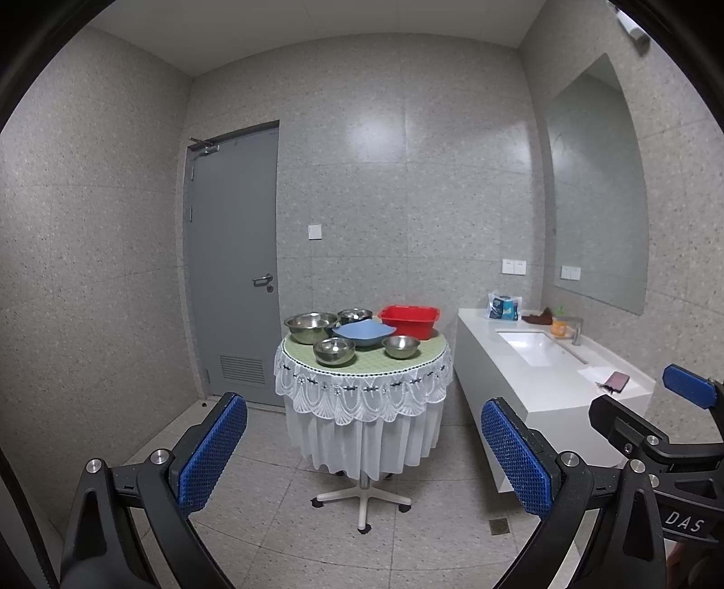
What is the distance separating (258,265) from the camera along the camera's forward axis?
1.715 m

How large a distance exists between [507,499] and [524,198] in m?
1.616

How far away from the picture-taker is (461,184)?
141.0 cm

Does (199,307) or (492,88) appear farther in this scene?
(199,307)

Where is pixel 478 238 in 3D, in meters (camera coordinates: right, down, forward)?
(0.648, -0.387, 1.461)

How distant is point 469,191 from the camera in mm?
1411

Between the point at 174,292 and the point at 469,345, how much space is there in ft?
6.353

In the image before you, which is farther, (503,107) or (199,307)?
(199,307)

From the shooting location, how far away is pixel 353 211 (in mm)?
1527

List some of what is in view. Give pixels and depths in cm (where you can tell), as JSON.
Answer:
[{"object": "blue plate", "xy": [364, 333]}, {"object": "red basin", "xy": [409, 319]}, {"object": "sink", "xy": [536, 346], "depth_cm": 97.3}, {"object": "grey door", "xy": [232, 290], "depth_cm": 177.8}, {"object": "round table", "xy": [362, 369]}, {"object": "white counter", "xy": [543, 385]}]

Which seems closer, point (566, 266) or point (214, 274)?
point (566, 266)

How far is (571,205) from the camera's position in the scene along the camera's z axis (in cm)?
103.8

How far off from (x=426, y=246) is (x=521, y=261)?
0.576 metres

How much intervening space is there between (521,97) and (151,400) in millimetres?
3112

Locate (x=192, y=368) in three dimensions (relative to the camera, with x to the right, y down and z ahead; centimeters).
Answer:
(-133.2, 46.9, 190.9)

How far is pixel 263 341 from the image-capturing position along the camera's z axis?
6.038ft

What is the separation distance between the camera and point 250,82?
1387 mm

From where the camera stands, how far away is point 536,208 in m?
1.360
